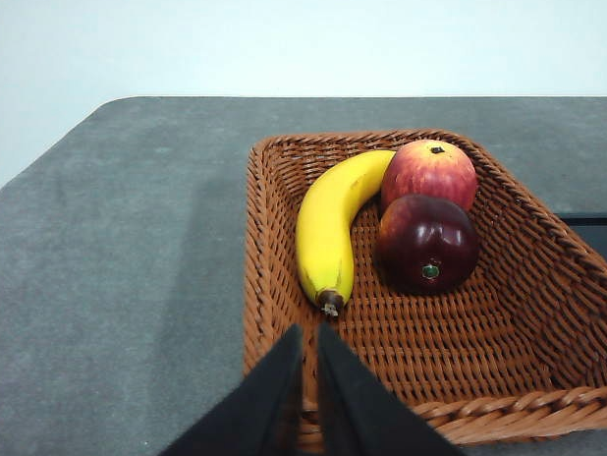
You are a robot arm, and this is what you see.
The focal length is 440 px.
Question: Which of the point at (418, 159) or the point at (73, 66) is the shorter distance from the camera?
Answer: Closer: the point at (418, 159)

Question: I want the one farther from the camera, the point at (162, 108) or the point at (157, 306).
Answer: Looks like the point at (162, 108).

Question: Estimate the camera's range to the point at (27, 28). In centimeters, please.
Answer: Roughly 64.1 centimeters from the viewpoint.

Question: distance camera the point at (212, 280)
In centimeters, please.
Answer: Maybe 33.0 centimeters.

Question: i need the depth for the point at (140, 48)
In centimeters, please.
Answer: It's roughly 66.8 centimeters from the lens.

Question: how far between the point at (418, 159) and the point at (140, 48)
In centimeters, please.
Answer: Looks like 51.8 centimeters.

